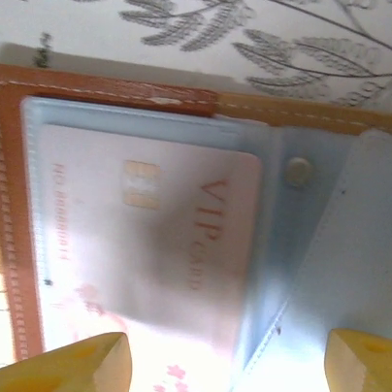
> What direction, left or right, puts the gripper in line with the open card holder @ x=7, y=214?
Left
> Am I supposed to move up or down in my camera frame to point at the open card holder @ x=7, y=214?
Up
